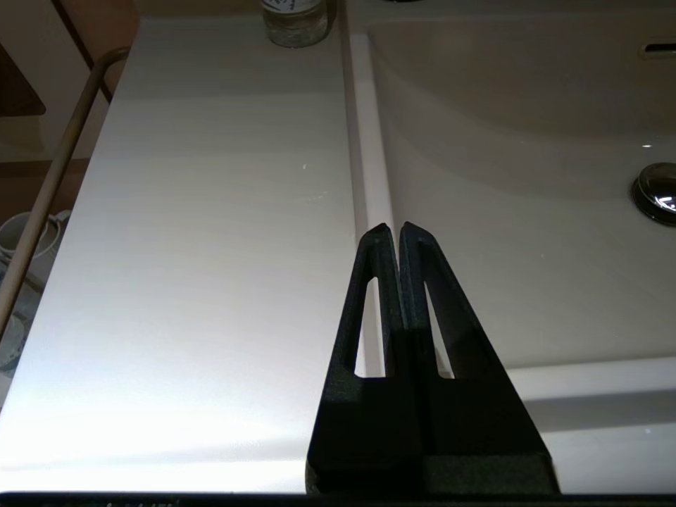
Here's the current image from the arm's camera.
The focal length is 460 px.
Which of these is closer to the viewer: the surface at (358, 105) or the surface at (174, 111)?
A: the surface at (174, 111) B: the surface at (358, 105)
B
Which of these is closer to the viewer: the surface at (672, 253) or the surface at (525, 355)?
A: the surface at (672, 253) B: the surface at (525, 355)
B
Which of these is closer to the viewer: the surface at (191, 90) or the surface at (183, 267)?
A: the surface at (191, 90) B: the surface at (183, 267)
B
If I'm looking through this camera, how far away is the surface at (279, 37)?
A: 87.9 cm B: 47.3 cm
B
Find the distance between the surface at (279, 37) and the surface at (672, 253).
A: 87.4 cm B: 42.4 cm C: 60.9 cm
B
